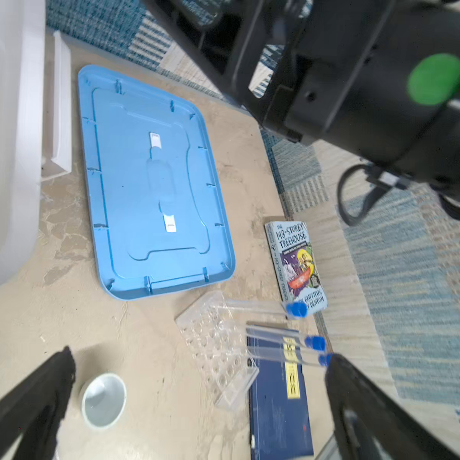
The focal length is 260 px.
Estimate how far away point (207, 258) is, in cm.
43.6
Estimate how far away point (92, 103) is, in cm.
38.4
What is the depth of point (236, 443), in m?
0.373
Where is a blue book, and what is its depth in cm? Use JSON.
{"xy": [279, 404], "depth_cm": 43.1}
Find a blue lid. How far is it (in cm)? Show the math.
Position in the image: (164, 250)
Edge pixels: (132, 78), (171, 292)
Size in the image = √((171 − 132)² + (292 − 78)²) = 218 px
Actual size ≈ 33.8 cm
Depth = focal length × actual size / size in the image = 260 × 33.8 / 218 = 40.3 cm
